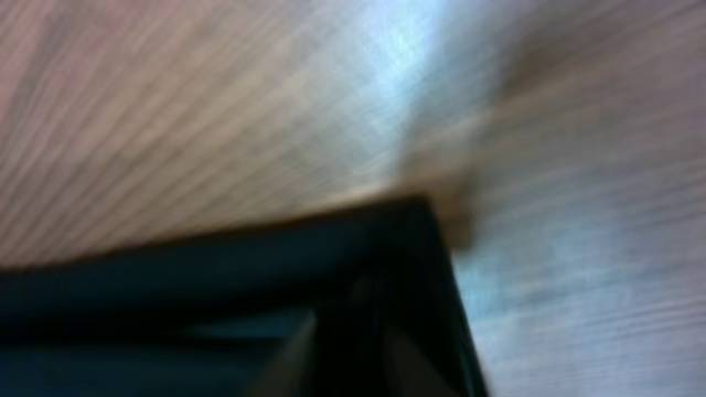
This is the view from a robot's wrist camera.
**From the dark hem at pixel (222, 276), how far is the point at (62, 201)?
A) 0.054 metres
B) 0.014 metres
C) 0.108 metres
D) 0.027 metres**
C)

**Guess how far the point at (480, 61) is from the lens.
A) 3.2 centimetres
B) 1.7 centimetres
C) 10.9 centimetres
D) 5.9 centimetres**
C)

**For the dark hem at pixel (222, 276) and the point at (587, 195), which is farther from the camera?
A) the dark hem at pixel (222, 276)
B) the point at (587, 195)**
A)

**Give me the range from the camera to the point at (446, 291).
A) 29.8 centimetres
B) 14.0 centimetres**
B)

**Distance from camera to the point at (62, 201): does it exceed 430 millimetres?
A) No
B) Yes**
A)

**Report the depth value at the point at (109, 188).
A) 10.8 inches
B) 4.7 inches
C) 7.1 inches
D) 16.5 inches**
C)

